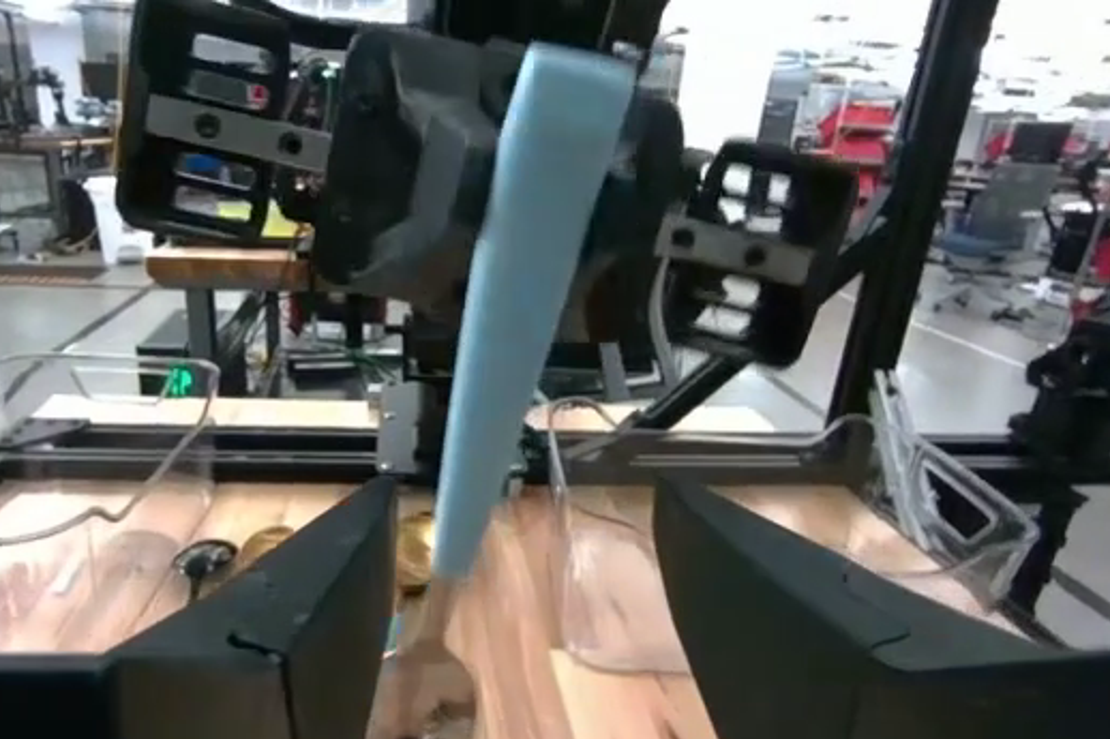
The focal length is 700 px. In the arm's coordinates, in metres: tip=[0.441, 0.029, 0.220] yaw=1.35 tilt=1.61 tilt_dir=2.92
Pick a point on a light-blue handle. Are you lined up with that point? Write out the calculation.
Light-blue handle: pixel (573, 95)
Where the gripper would land if it went straight down: (533, 511)
Error right in the picture ≈ 0.000 m
Error up in the picture ≈ -0.001 m
Picture right, in the arm's axes = (cos(yaw), sin(yaw)) = (cos(1.35), sin(1.35)) = (0.219, 0.976)
Picture up, in the arm's axes = (-sin(yaw), cos(yaw)) = (-0.976, 0.219)
Move = error right × picture right + error up × picture up = 0.000 × (0.219, 0.976) + (-0.001) × (-0.976, 0.219) = (0.001, 0.000) m
Goal = tip + move = (0.441, 0.029) + (0.001, 0.000) = (0.442, 0.029) m
Length of the move = √(0.001² + 0.000²) = 0.001 m
Lined up (within 0.02 m)? 0.001 < 0.02, so yes
